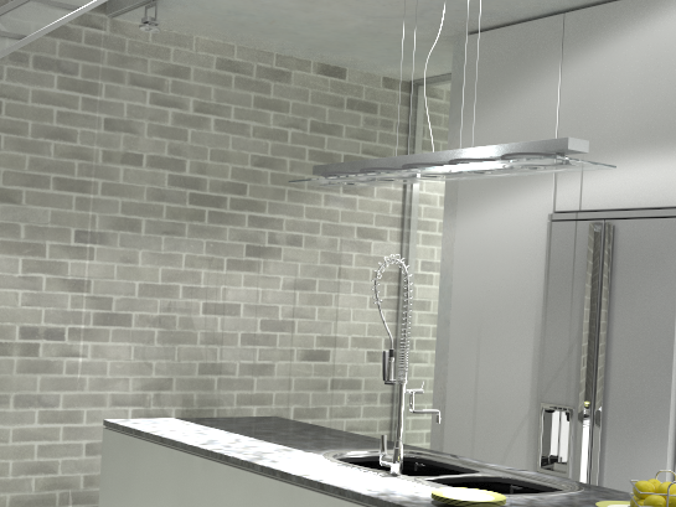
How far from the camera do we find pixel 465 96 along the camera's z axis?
5818 mm

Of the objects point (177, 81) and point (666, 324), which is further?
point (177, 81)

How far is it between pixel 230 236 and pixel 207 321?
51 centimetres

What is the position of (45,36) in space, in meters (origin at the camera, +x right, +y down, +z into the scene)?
(-1.51, -1.12, 5.71)

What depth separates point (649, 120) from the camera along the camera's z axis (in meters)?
4.87

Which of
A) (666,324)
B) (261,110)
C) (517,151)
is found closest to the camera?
(517,151)

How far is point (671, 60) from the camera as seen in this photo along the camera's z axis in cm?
481

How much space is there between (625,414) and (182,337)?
2.55 meters

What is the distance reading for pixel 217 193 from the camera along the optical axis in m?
6.32

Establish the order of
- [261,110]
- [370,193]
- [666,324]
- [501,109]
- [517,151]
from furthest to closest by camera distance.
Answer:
[370,193], [261,110], [501,109], [666,324], [517,151]

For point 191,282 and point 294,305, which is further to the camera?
point 294,305

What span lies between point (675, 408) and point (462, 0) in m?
2.12

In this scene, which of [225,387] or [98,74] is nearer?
[98,74]

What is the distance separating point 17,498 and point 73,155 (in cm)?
182

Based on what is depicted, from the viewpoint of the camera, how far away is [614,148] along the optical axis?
197 inches

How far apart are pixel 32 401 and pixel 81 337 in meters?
0.42

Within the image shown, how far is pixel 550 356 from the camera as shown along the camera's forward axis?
16.9 feet

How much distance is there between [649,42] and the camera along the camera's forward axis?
4907 mm

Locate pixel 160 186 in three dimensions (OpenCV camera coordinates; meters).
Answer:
(-0.99, -0.37, 6.10)

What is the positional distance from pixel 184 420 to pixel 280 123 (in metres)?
2.35

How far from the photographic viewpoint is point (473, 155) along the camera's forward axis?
12.9 feet

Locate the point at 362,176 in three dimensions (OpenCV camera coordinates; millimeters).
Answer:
(96, -298, 4298)

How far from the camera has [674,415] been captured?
15.2ft
